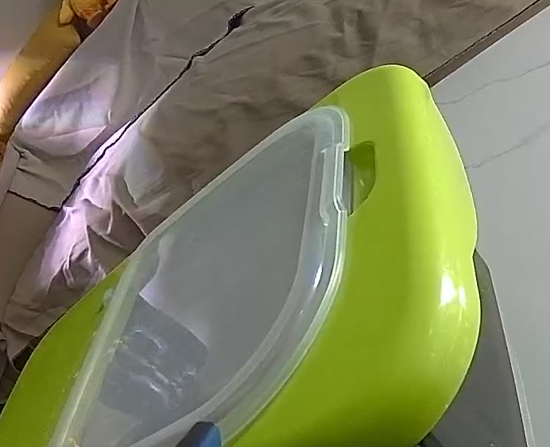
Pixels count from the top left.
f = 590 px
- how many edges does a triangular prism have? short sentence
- A triangular prism has nine edges.
- What depth would a depth sensor at the camera report for the spot at pixel (15, 140)? No need to be exact.
- 1.8 meters
- How far does the spot at pixel (22, 76) lie from the point of view of this shot? No need to be exact.
- 1.7 meters
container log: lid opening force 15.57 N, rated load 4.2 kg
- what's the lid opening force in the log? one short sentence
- The lid opening force is 15.57 N.
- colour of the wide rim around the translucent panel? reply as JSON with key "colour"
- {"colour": "lime green"}
- Say the depth of the spot at pixel (366, 144). No need to be exact.
- 0.2 meters
- Determine whether the tub located at (387, 272) is positioned farther from the camera than the spot at pixel (523, 412).
- No
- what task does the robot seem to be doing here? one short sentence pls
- It seems to be handling or reaching for a plastic container with a lid.
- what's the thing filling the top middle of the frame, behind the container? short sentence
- It's a piece of wrinkled grey-brown fabric.
